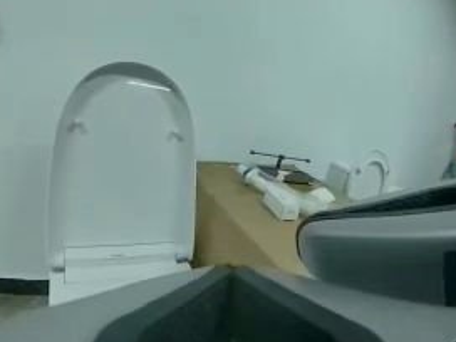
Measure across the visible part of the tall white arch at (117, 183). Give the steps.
Real size ≈ 37.7 cm
Endpoints: (49, 183), (195, 183)
Size in the image = 195 - 49 = 146 px
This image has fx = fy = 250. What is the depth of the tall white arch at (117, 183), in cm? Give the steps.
Distance = focal length · real size / size in the image = 250 · 37.7 / 146 = 64.6 cm
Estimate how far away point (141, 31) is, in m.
0.799
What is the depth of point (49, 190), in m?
0.518
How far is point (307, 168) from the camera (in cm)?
125.6
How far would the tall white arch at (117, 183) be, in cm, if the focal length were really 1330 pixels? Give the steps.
Distance = focal length · real size / size in the image = 1330 · 37.7 / 146 = 343.4 cm
